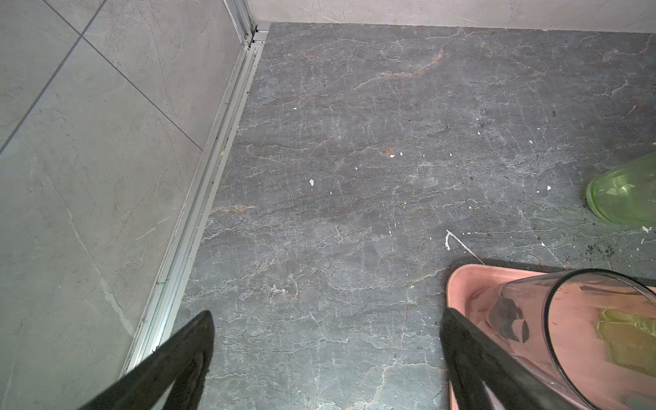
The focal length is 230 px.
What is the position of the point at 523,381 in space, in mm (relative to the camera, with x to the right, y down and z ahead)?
(52, 47, 62)

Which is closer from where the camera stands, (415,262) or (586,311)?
(586,311)

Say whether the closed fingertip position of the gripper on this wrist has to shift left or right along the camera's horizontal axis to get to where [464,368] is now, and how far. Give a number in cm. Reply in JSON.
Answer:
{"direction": "right", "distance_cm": 4.8}

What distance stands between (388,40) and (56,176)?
20.04 inches

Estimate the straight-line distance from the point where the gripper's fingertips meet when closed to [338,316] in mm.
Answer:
217

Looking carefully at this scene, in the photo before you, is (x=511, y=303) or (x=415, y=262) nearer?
(x=511, y=303)

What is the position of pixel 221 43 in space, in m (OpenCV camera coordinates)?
(-0.213, -0.285, 0.463)

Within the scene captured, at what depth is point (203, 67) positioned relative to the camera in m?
0.42

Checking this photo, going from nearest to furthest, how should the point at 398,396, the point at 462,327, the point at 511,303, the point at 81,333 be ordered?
the point at 462,327
the point at 511,303
the point at 398,396
the point at 81,333

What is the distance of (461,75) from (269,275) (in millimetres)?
434

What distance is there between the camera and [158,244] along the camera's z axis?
0.37 meters

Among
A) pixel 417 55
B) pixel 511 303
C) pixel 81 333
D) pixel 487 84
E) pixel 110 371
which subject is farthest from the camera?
pixel 417 55

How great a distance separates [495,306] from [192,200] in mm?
455

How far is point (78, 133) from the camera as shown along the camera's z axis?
0.814ft

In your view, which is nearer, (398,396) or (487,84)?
(398,396)

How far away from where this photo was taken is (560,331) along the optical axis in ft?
0.72

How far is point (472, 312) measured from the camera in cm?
26.2

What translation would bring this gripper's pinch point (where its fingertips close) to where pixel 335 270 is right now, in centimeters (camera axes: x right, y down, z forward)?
(1.1, 4.4, 21.4)

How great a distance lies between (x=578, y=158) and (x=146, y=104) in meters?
0.62

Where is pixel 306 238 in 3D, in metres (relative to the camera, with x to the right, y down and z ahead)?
(-0.031, 0.057, 0.326)

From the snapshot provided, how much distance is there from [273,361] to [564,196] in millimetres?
433

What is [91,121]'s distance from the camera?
258mm

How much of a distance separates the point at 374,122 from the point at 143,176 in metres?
0.36

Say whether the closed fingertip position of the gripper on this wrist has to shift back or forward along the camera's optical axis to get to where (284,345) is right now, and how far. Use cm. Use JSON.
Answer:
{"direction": "forward", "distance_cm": 19.0}

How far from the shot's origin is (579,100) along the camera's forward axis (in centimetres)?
35.9

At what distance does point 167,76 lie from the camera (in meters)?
0.35

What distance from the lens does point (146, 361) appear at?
0.07 m
